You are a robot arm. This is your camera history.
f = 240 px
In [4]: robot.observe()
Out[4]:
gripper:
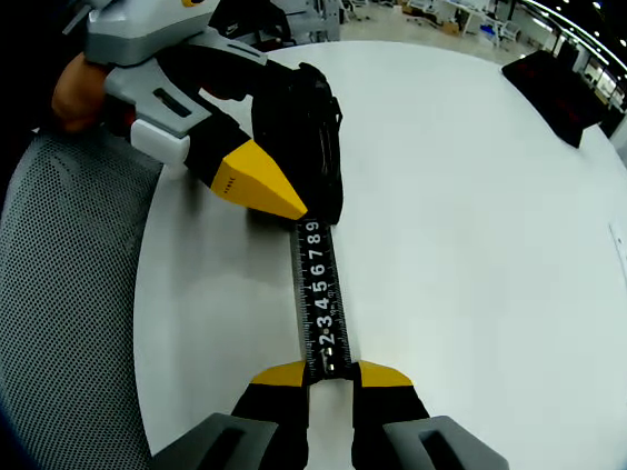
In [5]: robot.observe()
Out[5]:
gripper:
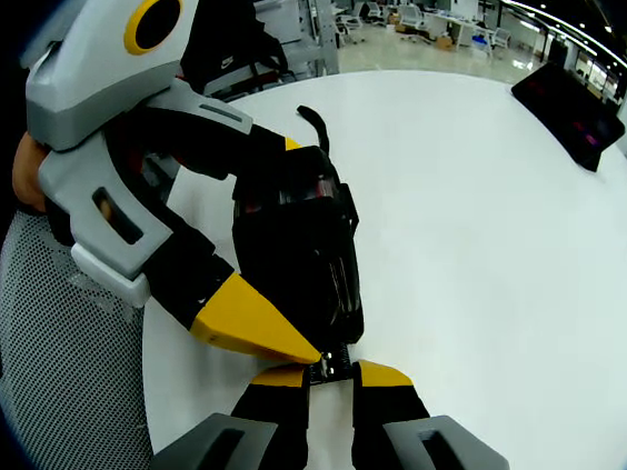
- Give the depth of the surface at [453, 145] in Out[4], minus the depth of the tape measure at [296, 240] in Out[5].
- 10.1 centimeters.
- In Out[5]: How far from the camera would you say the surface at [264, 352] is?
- Roughly 7.6 centimeters.
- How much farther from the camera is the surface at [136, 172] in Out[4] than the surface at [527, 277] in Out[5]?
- 8.3 centimeters.
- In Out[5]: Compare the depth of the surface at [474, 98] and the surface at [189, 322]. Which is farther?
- The surface at [474, 98].
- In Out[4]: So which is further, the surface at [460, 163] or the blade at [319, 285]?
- The surface at [460, 163].
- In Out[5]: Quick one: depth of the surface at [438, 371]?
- Roughly 10.6 centimeters.
